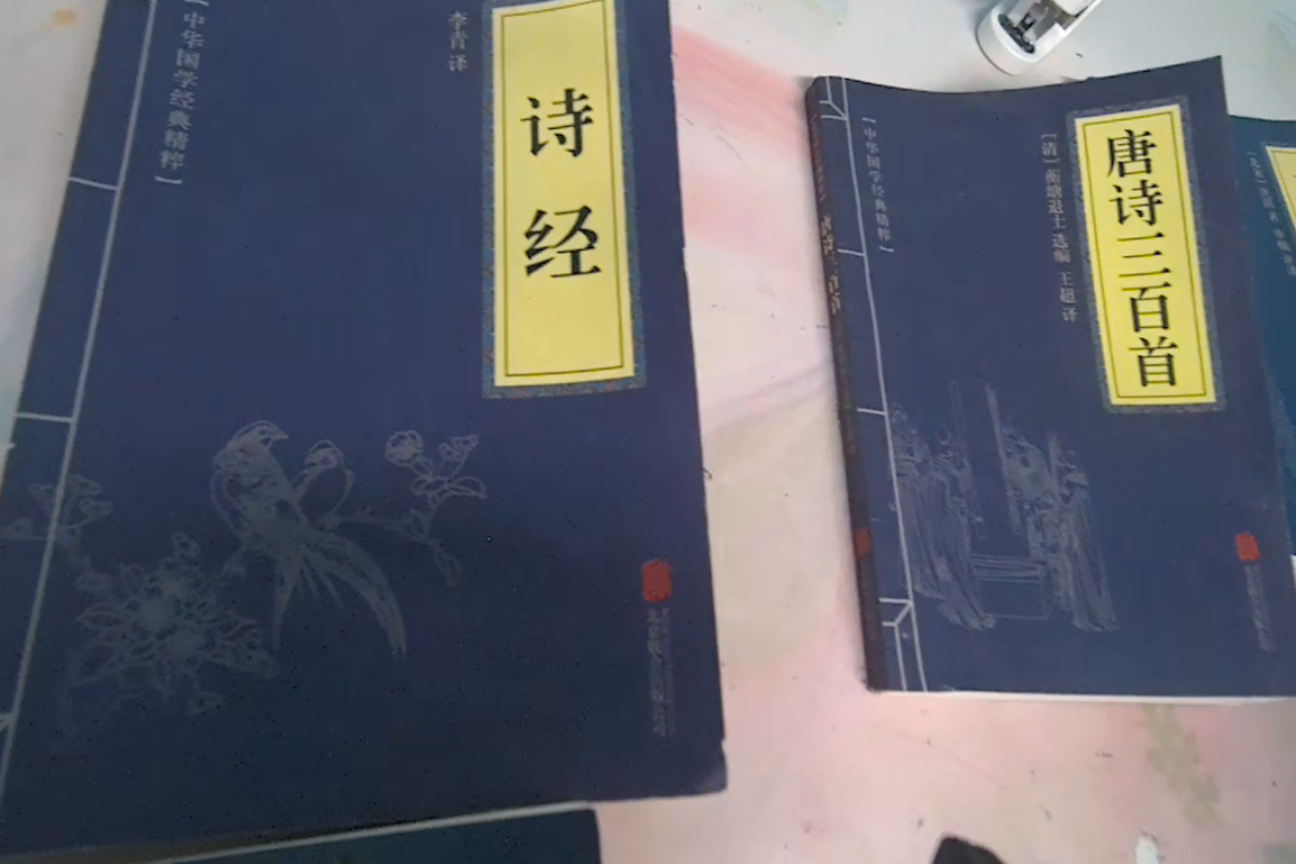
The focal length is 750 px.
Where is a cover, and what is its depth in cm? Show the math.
Position in the image: (349, 573)
Edges: (22, 396), (690, 346)
Size in the image = sqrt((690 - 22)**2 + (396 - 346)**2) = 670 px
Real size ~ 12.5 cm
Distance from the camera = focal length * real size / size in the image = 750 * 12.5 / 670 = 14.0 cm
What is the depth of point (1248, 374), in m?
0.219
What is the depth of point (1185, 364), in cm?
22.2
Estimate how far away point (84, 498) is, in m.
0.135
